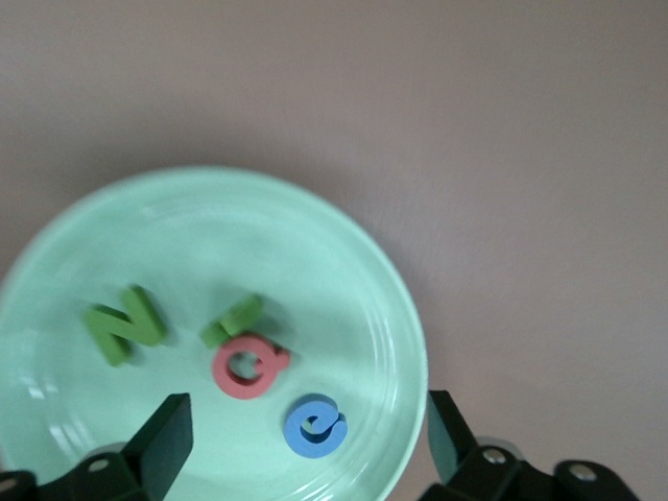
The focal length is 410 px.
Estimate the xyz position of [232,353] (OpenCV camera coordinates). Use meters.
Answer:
(-0.052, 0.050, 0.199)

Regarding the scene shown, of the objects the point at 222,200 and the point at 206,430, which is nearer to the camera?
the point at 222,200

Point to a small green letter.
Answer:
(232, 320)

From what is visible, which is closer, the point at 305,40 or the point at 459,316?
the point at 305,40

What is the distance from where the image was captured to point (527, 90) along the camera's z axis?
0.207 m

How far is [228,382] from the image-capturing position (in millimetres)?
200

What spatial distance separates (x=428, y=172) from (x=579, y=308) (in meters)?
0.114

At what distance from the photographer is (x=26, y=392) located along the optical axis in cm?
18.7

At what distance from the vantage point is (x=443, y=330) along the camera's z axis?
0.713ft

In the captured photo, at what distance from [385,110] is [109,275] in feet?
0.515

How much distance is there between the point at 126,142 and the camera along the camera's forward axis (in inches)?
7.64

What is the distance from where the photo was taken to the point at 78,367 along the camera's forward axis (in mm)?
196

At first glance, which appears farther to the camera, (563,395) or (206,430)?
(563,395)

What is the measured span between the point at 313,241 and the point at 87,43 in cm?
14.1

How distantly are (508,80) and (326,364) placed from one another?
17.3 cm

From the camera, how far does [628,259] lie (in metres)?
0.222

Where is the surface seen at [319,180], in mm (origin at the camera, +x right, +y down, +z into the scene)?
(-8, -36, 203)

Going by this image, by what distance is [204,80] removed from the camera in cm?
19.4
